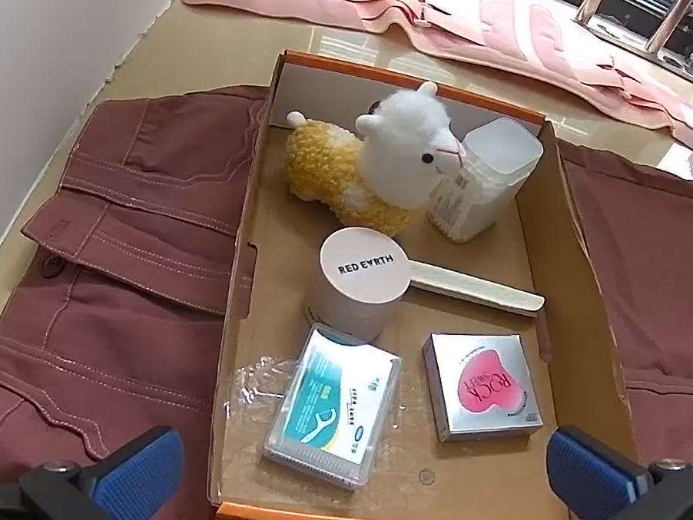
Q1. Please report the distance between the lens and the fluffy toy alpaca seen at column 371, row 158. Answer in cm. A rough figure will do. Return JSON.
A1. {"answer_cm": 34}

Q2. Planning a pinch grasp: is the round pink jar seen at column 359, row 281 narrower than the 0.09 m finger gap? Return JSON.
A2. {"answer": true}

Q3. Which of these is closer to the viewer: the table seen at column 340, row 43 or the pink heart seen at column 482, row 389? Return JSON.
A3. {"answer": "pink heart"}

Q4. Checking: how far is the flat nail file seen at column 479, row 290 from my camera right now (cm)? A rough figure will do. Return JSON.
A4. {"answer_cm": 39}

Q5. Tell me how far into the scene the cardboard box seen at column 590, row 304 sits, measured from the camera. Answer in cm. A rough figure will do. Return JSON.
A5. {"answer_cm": 36}

